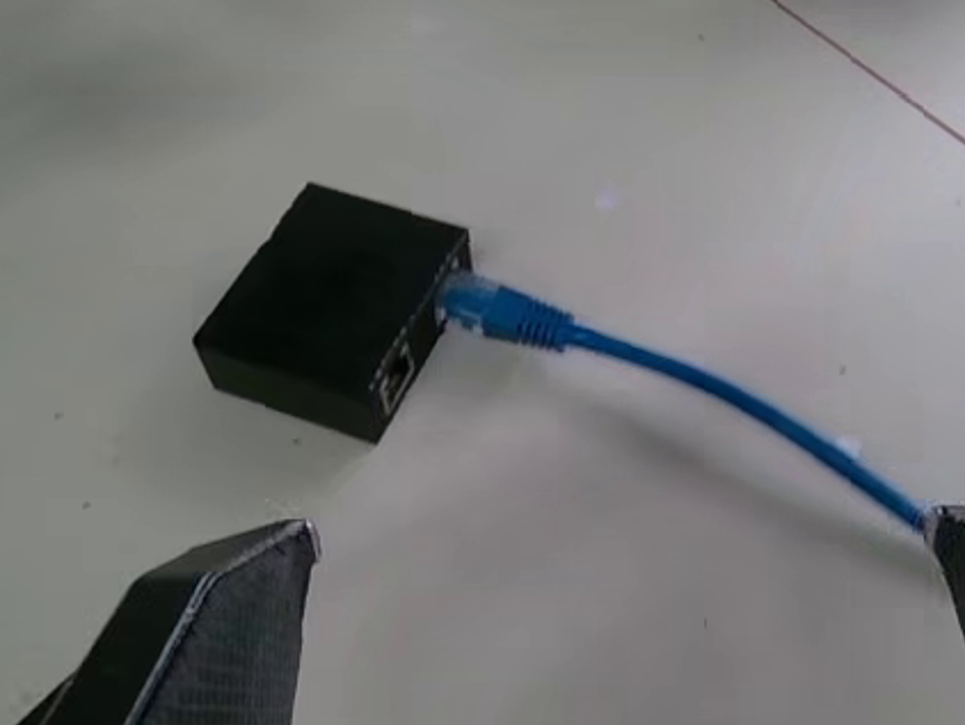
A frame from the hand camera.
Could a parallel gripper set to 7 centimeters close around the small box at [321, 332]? yes
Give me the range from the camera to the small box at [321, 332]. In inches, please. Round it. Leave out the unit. 8
